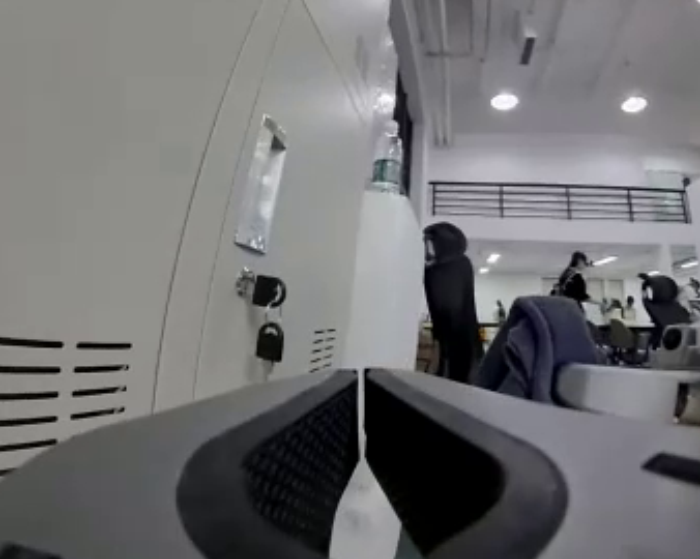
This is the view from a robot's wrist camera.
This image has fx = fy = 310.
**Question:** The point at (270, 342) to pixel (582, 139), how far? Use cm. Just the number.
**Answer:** 774

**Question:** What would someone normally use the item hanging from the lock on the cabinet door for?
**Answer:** It is a key, normally used to lock or unlock the door.

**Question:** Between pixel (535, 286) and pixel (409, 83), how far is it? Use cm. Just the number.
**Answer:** 492

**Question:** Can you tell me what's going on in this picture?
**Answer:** A gripper with dark textured pads is in front of a pale metal cabinet with keys in its lock, while a bottle, dark chairs, a person and a railed upper level appear in the bright room behind.

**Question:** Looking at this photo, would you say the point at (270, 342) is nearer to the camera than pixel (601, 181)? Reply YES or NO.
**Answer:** YES.

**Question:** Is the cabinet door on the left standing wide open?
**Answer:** No, the cabinet door is closed.

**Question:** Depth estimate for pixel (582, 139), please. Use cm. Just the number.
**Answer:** 528

